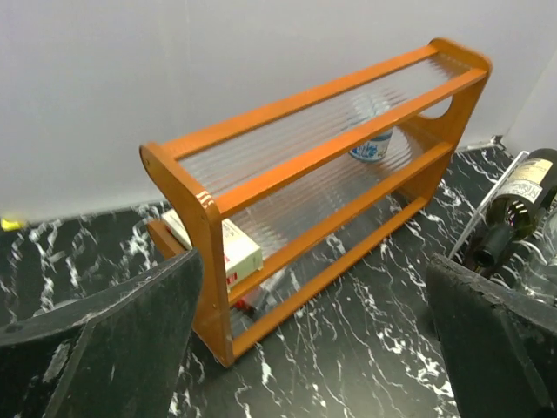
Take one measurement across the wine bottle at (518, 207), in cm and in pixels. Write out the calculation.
Actual size ≈ 6.8 cm
Edge pixels: (497, 193), (538, 221)
Size in pixels = sqrt((538 - 497)^2 + (221 - 193)^2) = 50 px
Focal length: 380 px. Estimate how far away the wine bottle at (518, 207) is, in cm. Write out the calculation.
Depth = focal length * actual size / size in pixels = 380 * 6.8 / 50 = 51.7 cm
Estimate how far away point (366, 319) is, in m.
0.57
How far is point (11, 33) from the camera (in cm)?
46.0
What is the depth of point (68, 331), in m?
0.07
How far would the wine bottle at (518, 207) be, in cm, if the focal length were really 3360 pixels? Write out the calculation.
Depth = focal length * actual size / size in pixels = 3360 * 6.8 / 50 = 457.0 cm
